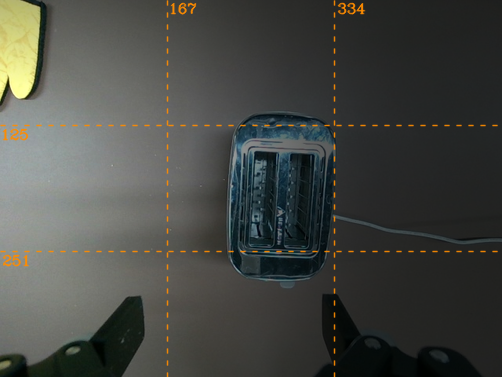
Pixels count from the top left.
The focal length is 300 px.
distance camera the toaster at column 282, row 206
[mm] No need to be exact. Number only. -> 451
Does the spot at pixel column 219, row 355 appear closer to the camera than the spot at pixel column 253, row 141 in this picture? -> No.
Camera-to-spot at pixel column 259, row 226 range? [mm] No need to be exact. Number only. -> 539
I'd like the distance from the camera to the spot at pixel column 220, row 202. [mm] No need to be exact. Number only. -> 623
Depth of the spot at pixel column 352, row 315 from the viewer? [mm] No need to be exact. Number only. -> 657
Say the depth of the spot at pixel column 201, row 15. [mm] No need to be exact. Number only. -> 584
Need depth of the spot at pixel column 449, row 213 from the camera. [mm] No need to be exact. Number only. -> 639
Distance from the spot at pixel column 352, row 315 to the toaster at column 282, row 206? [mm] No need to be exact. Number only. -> 366
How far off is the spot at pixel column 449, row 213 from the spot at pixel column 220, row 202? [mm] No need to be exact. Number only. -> 486
